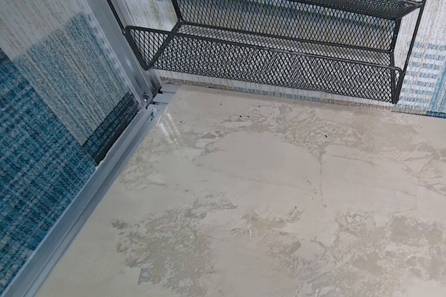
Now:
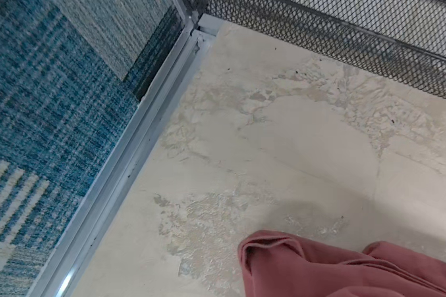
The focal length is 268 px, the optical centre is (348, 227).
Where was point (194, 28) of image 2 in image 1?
[149, 104]
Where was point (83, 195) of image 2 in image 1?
[33, 248]
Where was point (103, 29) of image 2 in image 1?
[66, 102]
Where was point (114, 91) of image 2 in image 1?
[73, 152]
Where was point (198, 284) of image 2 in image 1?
[160, 287]
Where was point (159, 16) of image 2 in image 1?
[117, 98]
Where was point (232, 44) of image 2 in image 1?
[183, 106]
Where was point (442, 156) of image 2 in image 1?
[371, 152]
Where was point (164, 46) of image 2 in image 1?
[122, 121]
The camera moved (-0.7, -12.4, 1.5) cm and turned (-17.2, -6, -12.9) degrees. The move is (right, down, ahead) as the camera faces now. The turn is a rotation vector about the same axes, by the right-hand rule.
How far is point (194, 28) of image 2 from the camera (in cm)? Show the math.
Match in image 1: (149, 104)
Lens distortion: small, but non-square pixels can throw off triangulation
Depth ≈ 38.0 cm
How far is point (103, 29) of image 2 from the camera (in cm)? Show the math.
Match in image 1: (66, 102)
Lens distortion: small, but non-square pixels can throw off triangulation
Depth ≈ 30.1 cm
